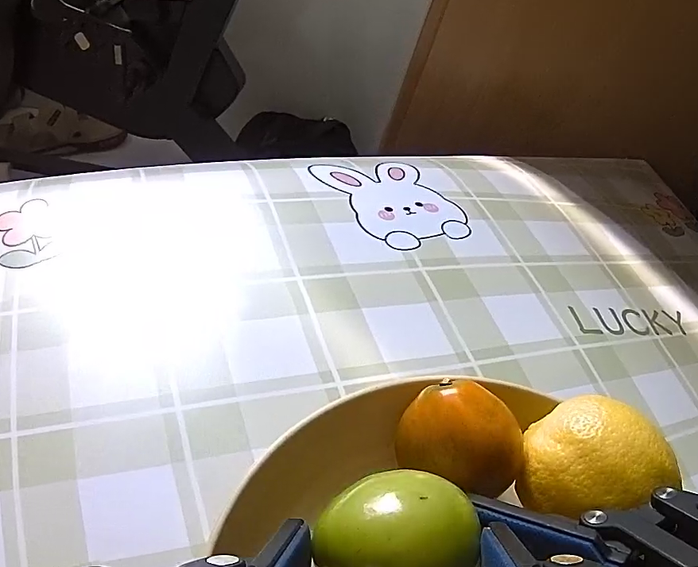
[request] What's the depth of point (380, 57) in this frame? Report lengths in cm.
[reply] Its depth is about 110.7 centimeters.
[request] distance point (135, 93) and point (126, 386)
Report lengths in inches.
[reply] That's roughly 29.8 inches.
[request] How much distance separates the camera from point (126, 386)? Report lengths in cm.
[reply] It's about 21.2 centimeters away.
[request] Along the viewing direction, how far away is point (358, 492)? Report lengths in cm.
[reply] 14.0 centimeters or so.
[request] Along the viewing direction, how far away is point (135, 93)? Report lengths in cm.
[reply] The camera is 84.5 centimeters from point (135, 93).
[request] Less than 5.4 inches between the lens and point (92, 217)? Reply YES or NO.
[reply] NO.
